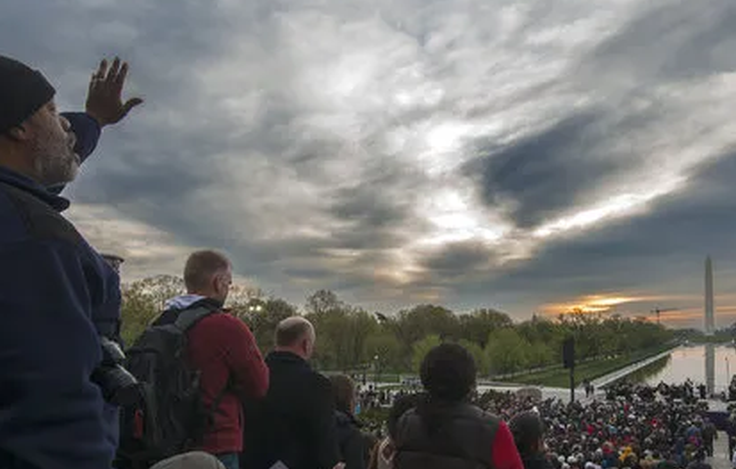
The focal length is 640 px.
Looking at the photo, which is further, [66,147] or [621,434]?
[621,434]

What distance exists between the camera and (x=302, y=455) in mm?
3627

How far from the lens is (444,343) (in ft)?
10.9

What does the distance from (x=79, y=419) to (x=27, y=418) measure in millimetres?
103

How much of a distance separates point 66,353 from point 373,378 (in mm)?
78332

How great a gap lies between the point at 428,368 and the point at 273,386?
97 centimetres

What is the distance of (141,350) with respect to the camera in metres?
2.91

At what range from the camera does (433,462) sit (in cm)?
312

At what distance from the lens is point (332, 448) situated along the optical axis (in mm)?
3596

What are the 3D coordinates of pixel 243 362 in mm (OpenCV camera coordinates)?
(-632, 655, 3261)

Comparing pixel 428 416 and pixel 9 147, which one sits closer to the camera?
pixel 9 147

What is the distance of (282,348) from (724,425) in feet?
103

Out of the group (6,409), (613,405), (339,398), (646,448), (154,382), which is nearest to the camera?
(6,409)

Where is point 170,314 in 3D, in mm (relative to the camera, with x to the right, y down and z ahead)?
(-1064, 437, 3482)

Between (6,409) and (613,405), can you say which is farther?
(613,405)

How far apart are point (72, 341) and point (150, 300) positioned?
5793 centimetres

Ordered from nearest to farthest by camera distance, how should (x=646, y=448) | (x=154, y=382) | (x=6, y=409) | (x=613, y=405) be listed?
(x=6, y=409) → (x=154, y=382) → (x=646, y=448) → (x=613, y=405)

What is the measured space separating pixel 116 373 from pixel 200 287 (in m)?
2.01

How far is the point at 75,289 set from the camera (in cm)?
158

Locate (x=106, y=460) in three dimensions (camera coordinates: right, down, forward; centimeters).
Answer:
(-60, 52, 147)

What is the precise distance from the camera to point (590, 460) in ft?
60.2

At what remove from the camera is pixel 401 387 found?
176ft

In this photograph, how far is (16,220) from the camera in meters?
1.57
